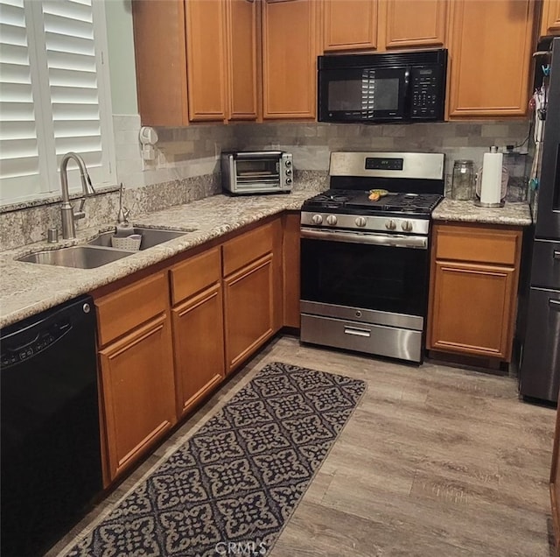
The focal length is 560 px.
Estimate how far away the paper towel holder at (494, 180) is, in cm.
329.3
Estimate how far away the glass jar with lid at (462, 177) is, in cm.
343.6
